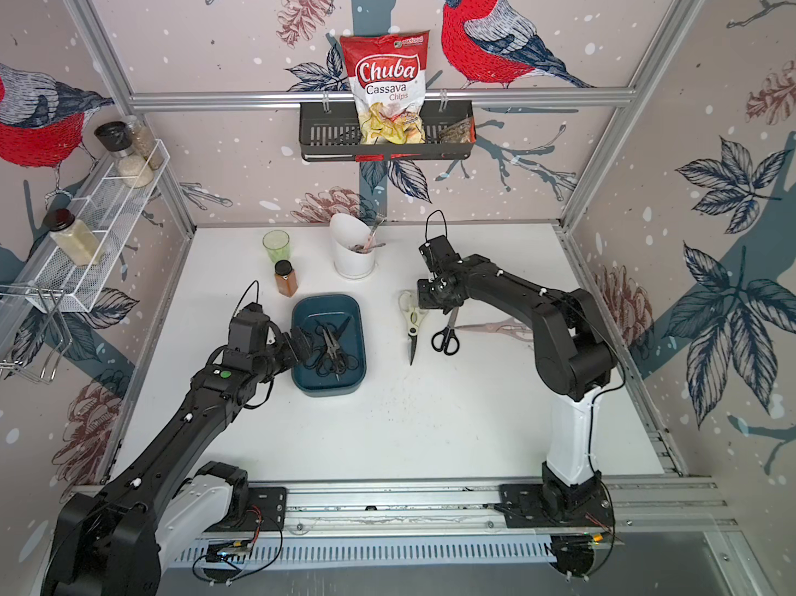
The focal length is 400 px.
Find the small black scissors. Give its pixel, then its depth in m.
(339, 361), 0.924 m
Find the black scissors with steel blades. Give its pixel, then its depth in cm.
(447, 339), 96.9 cm
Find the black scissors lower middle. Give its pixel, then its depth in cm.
(318, 359), 93.8 cm
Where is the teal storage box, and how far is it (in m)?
(336, 363), 0.923 m
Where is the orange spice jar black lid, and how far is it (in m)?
(286, 282), 1.024 m
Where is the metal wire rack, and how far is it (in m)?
(27, 327), 0.691 m
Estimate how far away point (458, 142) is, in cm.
88.7
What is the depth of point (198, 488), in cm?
60.1
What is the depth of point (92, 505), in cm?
40.8
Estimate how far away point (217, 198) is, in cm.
120.9
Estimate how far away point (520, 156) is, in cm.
112.8
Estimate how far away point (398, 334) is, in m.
0.985
